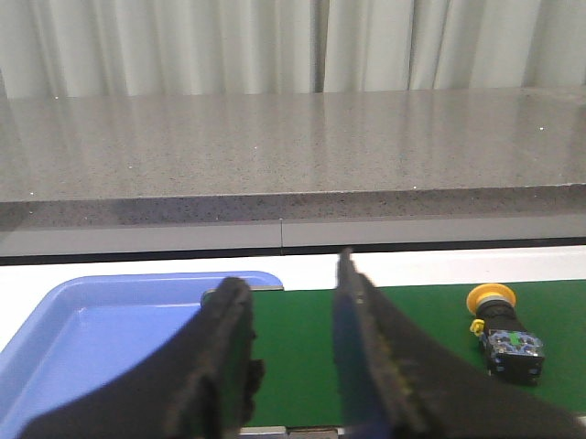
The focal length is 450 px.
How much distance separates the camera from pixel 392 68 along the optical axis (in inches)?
46.27

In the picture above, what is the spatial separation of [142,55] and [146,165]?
1.737 feet

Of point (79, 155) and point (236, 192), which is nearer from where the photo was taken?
point (236, 192)

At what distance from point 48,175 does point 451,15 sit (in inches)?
38.28

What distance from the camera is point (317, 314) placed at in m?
0.41

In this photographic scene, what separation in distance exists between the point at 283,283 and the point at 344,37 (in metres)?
0.82

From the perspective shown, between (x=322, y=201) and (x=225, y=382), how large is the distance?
518mm

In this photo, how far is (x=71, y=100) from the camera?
1102 mm

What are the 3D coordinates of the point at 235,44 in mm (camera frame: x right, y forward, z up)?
(-143, 1108, 381)

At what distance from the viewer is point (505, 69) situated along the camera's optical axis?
1196 mm

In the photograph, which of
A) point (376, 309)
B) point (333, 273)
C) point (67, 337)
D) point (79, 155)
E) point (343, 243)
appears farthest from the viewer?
point (79, 155)

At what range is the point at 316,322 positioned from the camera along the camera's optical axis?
39.8 cm

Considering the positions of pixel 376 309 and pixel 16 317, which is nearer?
pixel 376 309

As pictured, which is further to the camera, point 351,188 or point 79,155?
point 79,155

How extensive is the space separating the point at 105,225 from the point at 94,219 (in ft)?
0.05

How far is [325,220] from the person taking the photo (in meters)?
0.61

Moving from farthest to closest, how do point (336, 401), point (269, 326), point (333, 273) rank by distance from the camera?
point (333, 273) → point (269, 326) → point (336, 401)

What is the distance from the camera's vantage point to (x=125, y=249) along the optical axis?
2.022ft

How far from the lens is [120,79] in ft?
3.68

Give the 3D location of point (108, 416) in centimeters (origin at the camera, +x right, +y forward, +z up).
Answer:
(-2.5, 6.1, -2.9)

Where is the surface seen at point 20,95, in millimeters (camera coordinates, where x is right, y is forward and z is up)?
(-672, 1113, 255)

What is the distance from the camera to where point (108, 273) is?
1.928ft

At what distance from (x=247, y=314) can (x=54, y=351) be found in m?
0.45
